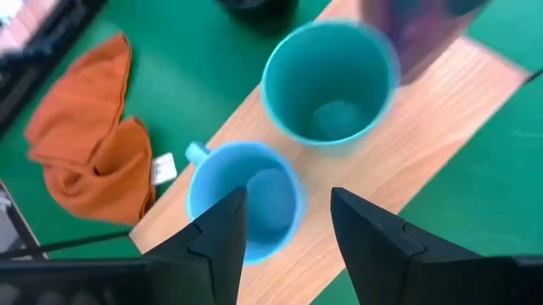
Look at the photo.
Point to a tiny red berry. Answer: Not in the image
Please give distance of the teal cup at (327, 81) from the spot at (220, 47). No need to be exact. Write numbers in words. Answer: Twenty-one centimetres
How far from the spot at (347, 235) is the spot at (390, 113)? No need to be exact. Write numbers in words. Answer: Twenty-one centimetres
